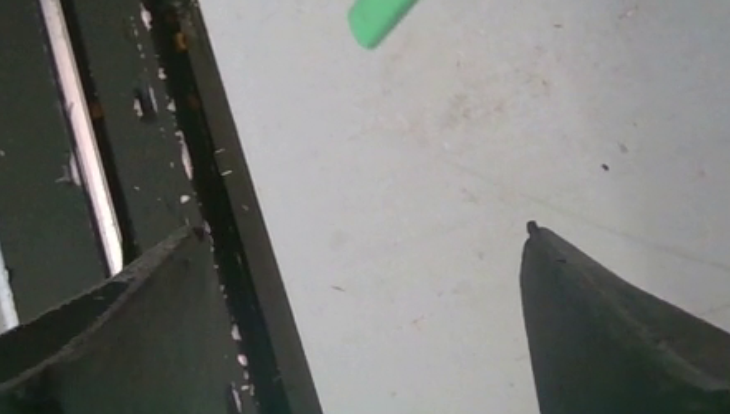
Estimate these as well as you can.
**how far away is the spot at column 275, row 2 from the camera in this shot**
0.344 m

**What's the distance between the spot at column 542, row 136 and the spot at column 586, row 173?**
0.025 m

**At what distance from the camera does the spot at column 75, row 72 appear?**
0.371 m

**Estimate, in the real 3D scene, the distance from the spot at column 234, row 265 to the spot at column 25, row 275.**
0.117 m

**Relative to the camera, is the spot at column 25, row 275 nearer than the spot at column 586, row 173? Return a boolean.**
false

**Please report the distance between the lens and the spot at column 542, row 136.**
0.312 m

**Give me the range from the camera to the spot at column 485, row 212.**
0.320 m

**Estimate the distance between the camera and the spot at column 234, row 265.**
0.355 m

